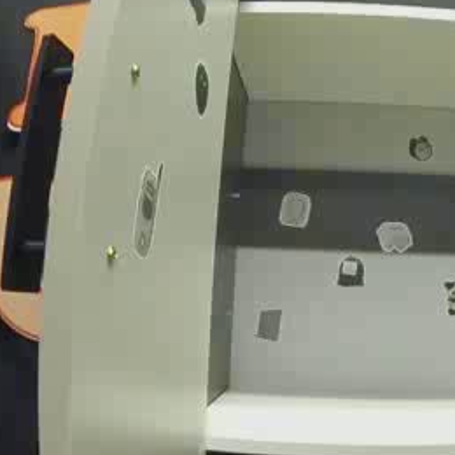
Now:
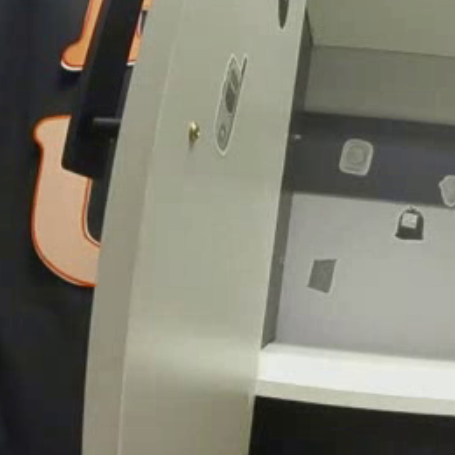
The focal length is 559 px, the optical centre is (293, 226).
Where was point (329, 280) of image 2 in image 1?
[277, 329]
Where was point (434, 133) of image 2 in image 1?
[370, 181]
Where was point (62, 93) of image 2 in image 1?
[8, 153]
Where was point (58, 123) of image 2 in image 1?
[5, 185]
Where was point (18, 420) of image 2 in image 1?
out of view
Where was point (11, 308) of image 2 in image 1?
out of view
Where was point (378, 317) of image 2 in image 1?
[325, 362]
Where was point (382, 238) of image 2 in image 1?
[324, 286]
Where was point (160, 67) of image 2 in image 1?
[73, 207]
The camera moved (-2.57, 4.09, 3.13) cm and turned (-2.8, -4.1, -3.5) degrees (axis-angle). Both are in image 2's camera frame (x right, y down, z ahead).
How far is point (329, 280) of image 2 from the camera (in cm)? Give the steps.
Match in image 1: (277, 329)
Lens distortion: too large to triangulate
Estimated depth ≈ 73.3 cm
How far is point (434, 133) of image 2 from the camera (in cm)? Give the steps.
Match in image 1: (370, 181)
Lens distortion: too large to triangulate
Estimated depth ≈ 73.1 cm
